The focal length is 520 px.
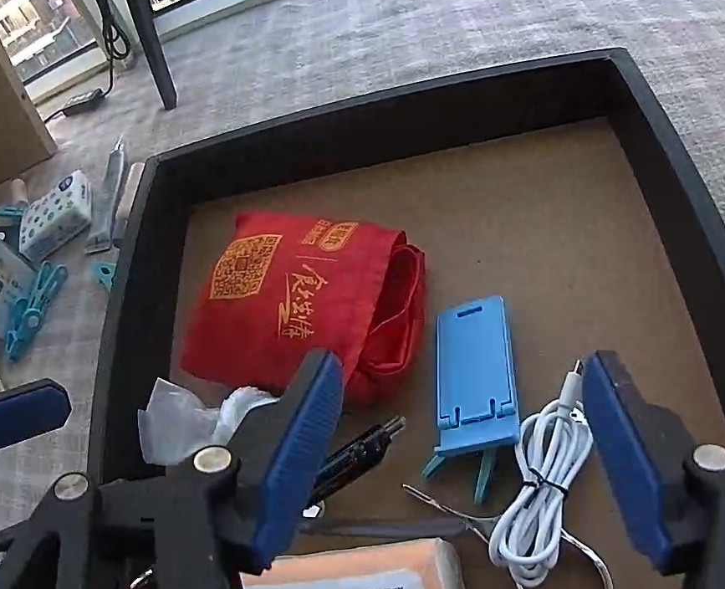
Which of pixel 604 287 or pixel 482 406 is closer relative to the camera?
pixel 482 406

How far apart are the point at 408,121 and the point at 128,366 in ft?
0.707

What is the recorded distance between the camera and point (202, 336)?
0.255 meters

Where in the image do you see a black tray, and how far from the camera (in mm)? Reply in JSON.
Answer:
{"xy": [125, 270], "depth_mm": 280}

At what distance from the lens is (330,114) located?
0.959ft

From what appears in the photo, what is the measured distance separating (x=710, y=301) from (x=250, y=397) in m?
0.213

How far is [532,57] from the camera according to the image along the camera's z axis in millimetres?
331

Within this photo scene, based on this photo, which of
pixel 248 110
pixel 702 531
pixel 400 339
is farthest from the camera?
pixel 248 110

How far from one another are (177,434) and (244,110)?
270mm

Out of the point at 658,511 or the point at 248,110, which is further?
the point at 248,110

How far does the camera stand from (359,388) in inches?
8.62

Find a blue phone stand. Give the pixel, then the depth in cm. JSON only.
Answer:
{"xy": [474, 379], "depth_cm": 22.1}

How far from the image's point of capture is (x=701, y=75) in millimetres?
279

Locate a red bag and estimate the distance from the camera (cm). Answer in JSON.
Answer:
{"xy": [293, 304], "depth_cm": 23.4}

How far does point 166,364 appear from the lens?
0.966 ft

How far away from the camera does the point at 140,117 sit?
445 mm

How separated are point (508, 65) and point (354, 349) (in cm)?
18.4

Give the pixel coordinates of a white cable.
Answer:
(543, 496)

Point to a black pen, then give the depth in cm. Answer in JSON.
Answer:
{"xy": [359, 454], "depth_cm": 20.9}

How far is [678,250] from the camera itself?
0.218 meters

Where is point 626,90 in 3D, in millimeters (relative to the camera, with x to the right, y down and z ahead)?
(143, -110, 238)

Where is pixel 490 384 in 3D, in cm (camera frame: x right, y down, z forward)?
(5.4, 4.0, 21.6)
